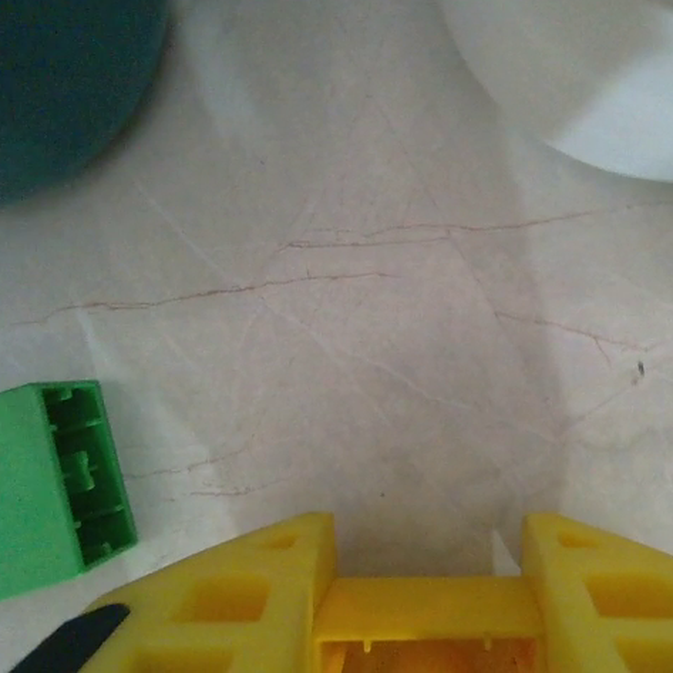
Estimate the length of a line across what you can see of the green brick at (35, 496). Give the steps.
True size ≈ 3.1 cm
Edge pixels: (8, 390), (57, 582)
Size in pixels = √((57 - 8)² + (582 - 390)²) = 198 px
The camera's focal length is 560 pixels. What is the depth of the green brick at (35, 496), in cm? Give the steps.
Depth = focal length × true size / size in pixels = 560 × 3.1 / 198 = 8.8 cm
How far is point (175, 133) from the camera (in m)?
0.105
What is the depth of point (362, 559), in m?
0.098
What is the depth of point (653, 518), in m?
0.094
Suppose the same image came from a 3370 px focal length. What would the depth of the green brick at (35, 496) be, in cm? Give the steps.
Depth = focal length × true size / size in pixels = 3370 × 3.1 / 198 = 52.8 cm
